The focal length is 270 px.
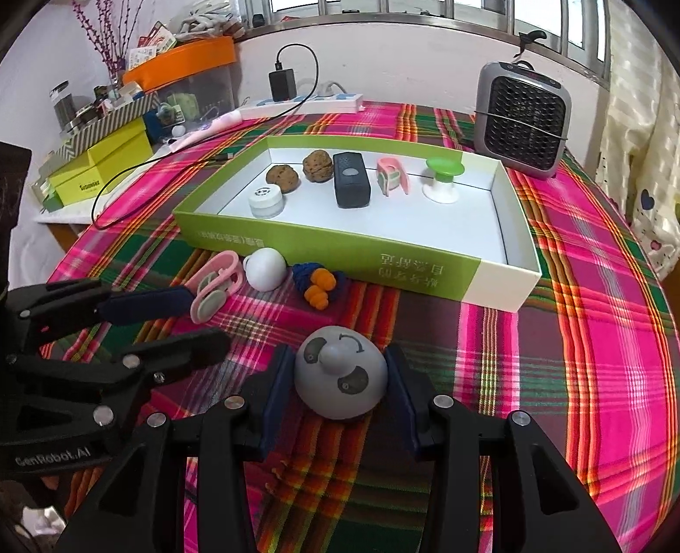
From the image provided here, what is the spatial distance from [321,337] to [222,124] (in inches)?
18.18

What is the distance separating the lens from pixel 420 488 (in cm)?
8.3

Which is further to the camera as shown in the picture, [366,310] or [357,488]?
[366,310]

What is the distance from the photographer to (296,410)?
111 mm

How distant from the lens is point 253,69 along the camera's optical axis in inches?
19.79

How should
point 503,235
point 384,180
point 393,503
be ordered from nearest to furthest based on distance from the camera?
point 393,503 < point 503,235 < point 384,180

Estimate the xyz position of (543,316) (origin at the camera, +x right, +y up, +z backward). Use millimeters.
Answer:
(129, -24, -132)

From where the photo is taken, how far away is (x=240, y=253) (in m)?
0.17

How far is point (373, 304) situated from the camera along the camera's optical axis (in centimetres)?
14.8

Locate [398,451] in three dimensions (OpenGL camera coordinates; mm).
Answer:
(25, -75, -96)

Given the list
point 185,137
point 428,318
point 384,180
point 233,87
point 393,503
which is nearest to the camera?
point 393,503

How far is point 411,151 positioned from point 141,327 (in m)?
0.26

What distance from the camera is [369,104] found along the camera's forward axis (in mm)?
454

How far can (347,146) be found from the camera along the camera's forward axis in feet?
0.78

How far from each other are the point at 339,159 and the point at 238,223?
0.12 m

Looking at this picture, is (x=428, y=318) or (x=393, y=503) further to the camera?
(x=428, y=318)

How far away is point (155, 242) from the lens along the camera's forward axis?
0.20 metres

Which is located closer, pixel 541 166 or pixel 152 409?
pixel 152 409

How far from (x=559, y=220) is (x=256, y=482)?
31.4 cm

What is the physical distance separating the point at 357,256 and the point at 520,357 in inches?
4.23

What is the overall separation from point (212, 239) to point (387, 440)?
0.16 m

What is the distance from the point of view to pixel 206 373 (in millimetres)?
124

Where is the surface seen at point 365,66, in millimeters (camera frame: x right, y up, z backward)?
(58, 464, -458)
